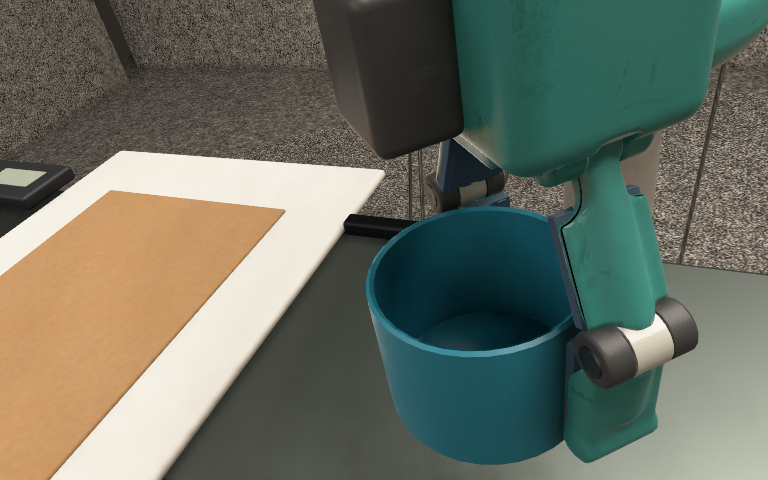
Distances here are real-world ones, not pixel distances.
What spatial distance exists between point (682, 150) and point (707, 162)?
9.4 cm

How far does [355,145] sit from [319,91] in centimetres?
60.1

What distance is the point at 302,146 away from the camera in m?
2.340

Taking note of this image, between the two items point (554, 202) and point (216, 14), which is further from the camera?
point (216, 14)

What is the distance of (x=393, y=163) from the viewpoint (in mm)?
2116

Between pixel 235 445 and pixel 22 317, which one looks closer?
pixel 235 445

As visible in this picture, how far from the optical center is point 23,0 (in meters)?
2.733

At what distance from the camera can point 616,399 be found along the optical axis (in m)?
0.159

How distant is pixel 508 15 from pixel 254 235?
1.200 ft

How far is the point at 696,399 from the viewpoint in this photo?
29.1 cm

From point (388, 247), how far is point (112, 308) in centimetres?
28.3

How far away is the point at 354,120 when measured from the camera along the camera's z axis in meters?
0.141

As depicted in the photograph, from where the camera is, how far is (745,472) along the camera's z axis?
259 mm

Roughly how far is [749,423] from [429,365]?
0.197 metres

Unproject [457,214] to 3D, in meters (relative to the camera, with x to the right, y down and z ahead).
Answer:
(0.025, -0.009, 0.208)

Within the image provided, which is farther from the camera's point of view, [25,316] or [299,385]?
[25,316]

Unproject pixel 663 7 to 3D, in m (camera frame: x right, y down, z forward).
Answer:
(0.052, -0.043, 0.114)

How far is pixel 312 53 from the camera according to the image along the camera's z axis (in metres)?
2.943

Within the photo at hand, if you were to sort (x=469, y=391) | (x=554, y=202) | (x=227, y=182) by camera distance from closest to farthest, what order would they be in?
1. (x=469, y=391)
2. (x=227, y=182)
3. (x=554, y=202)

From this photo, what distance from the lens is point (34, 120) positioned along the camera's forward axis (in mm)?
2844

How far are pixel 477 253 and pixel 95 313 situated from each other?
30.0 cm

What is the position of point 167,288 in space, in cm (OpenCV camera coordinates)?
(-14.8, 3.3, 41.7)

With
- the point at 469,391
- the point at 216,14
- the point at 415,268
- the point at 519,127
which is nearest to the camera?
the point at 519,127
